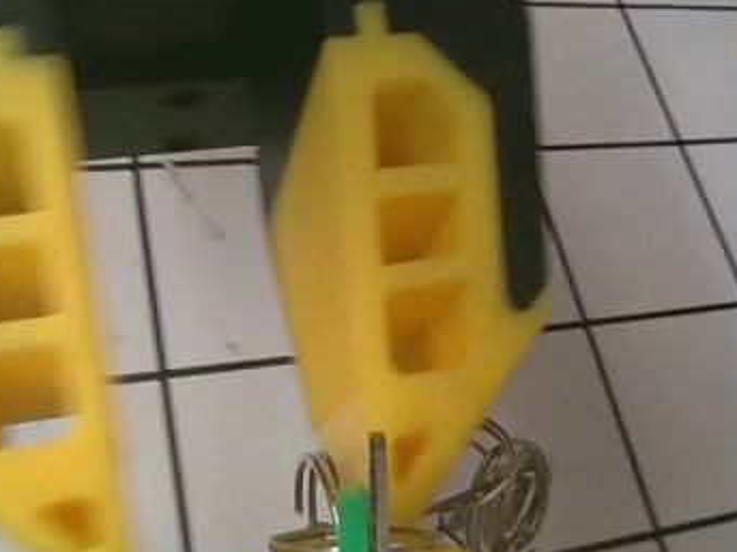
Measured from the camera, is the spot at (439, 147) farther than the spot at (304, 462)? No.
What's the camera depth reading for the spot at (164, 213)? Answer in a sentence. The distance between the lens and the spot at (164, 213) is 0.372 m.
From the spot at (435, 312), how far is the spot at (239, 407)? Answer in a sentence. The direct distance between the spot at (435, 312) and the spot at (239, 407) works out to 0.248 m.
